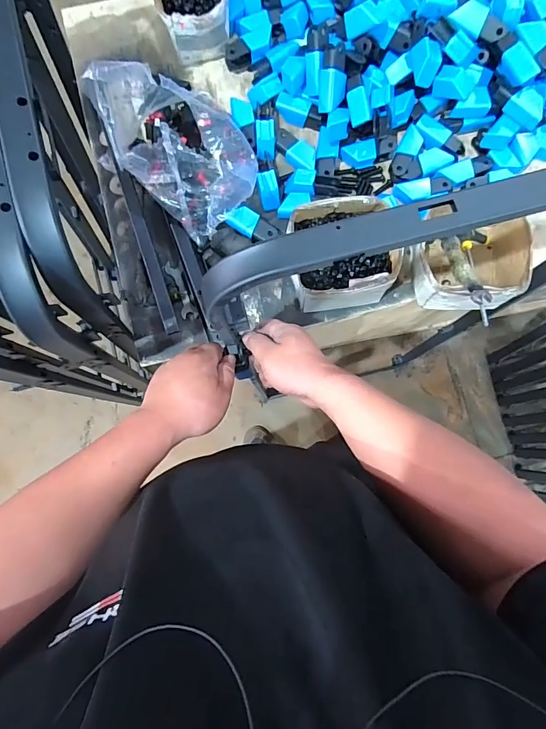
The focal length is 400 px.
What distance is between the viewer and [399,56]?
0.63 m

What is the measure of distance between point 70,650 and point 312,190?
24.00 inches

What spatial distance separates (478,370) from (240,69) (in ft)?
3.76

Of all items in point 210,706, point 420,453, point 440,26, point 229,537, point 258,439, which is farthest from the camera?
point 258,439

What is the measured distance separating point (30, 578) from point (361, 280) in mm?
496

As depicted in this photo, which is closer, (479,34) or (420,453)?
(420,453)

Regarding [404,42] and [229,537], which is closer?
[229,537]

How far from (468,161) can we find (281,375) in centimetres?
47.9

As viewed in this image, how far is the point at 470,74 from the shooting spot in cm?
61.6

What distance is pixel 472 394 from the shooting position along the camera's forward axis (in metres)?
1.36

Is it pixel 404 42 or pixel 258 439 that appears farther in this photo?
pixel 258 439

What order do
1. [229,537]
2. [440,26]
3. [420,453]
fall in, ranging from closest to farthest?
[229,537] → [420,453] → [440,26]

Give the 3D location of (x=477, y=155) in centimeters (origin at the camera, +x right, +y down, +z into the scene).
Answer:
(33.0, -33.6, 64.3)

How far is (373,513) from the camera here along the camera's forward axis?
325 millimetres

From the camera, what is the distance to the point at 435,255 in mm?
635

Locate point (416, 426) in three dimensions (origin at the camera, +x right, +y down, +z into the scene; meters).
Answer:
(0.130, 0.056, 0.362)

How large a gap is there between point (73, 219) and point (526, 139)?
968 mm

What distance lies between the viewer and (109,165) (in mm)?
650

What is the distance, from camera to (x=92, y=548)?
34.4cm

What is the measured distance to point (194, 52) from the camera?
645 mm

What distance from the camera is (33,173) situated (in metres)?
0.34

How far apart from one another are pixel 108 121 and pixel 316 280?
38.3cm

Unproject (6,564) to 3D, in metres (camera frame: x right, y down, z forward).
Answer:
(-0.209, 0.157, 0.313)
